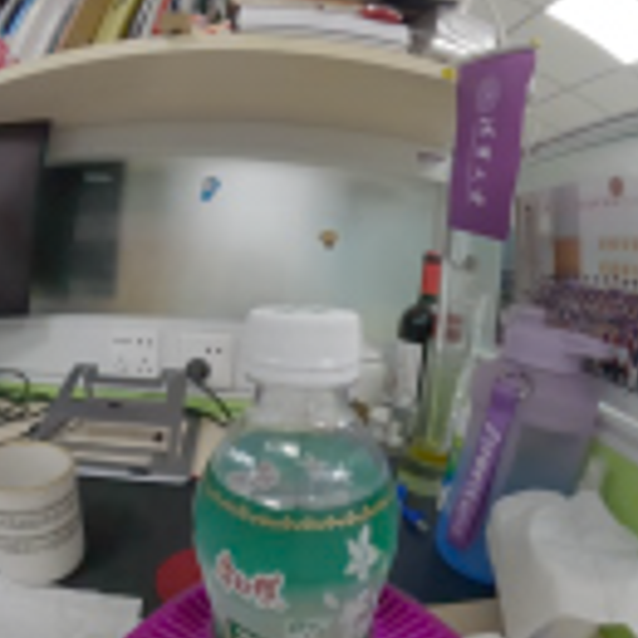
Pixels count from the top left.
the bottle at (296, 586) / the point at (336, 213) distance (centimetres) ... 62.9
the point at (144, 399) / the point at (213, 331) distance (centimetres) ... 15.3
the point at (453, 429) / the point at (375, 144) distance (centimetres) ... 44.9
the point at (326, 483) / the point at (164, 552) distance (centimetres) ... 28.7
